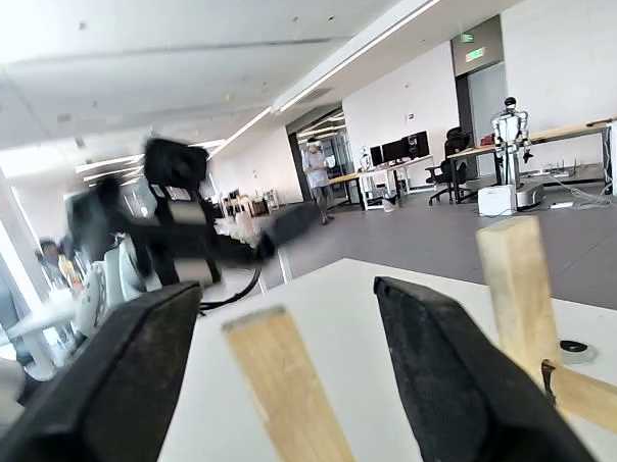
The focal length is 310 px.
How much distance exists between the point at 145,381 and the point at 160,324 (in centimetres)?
1.2

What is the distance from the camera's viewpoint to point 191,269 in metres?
0.200

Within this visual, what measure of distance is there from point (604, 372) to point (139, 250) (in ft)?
1.539

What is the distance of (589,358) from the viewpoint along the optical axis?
1.160 feet

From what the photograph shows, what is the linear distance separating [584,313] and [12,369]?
27.00 inches

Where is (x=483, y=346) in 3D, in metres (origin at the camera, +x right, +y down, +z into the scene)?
(0.034, 0.022, 0.060)

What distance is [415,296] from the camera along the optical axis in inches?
2.95

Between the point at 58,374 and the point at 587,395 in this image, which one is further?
the point at 587,395

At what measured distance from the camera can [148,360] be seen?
0.063 m

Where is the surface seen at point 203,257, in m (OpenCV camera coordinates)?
(-0.071, 0.018, 0.207)

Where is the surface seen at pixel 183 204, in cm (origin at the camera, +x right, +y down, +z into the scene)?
(-8.8, -1.8, 21.7)

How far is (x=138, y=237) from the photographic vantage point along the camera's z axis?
0.189 meters

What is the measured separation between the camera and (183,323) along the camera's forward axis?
3.16 inches

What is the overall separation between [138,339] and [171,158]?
0.187 metres

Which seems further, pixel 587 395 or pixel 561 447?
pixel 587 395

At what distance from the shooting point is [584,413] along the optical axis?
15.7 cm

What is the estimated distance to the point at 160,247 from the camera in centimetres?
19.4

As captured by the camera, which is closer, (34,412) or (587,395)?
(34,412)

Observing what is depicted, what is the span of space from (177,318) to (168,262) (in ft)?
0.423

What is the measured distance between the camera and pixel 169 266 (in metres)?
0.193
